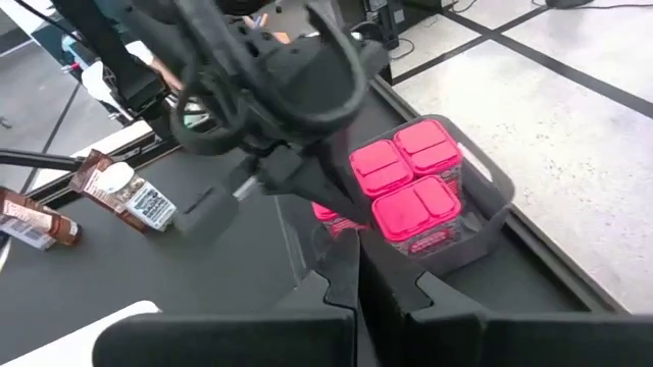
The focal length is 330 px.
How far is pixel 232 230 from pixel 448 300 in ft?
1.368

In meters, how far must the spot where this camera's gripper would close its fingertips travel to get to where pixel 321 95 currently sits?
0.089

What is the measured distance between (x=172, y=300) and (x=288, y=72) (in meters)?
0.356

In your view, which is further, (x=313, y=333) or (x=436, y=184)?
(x=436, y=184)

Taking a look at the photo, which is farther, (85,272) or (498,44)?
(498,44)

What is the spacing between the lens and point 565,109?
144.7 cm

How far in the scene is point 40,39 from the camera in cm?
217.3

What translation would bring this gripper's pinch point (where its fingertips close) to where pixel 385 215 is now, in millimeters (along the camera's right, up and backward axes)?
(37, -7, -170)

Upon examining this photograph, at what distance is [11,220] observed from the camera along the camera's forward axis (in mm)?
508

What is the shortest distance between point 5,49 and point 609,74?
716.1 centimetres

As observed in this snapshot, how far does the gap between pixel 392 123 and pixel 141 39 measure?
35.0 centimetres

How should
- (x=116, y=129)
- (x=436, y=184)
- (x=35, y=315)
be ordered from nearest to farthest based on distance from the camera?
(x=436, y=184), (x=35, y=315), (x=116, y=129)

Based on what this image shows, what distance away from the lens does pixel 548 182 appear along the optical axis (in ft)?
4.080

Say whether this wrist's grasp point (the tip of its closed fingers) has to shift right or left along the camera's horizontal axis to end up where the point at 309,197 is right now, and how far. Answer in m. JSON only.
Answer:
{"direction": "left", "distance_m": 0.023}

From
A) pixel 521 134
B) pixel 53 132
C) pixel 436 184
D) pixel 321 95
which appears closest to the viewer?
pixel 321 95

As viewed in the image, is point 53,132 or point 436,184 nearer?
point 436,184

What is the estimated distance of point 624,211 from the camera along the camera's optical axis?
3.586ft

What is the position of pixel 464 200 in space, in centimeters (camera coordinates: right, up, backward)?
(14.1, -1.6, -34.0)

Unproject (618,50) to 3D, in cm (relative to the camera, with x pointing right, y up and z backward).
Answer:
(140.8, 65.3, -158.6)

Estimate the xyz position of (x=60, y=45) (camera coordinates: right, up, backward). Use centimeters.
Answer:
(-180.9, 94.4, -220.8)

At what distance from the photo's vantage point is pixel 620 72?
1.491 m

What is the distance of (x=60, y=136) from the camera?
3.010 metres

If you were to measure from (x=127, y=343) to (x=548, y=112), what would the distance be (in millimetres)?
1785

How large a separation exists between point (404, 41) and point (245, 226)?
7.124 feet

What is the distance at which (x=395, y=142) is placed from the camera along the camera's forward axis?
337 mm

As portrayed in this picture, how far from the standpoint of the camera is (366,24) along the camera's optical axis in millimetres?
618

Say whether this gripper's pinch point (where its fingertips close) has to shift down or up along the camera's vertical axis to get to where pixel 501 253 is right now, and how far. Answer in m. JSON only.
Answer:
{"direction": "down", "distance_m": 0.047}
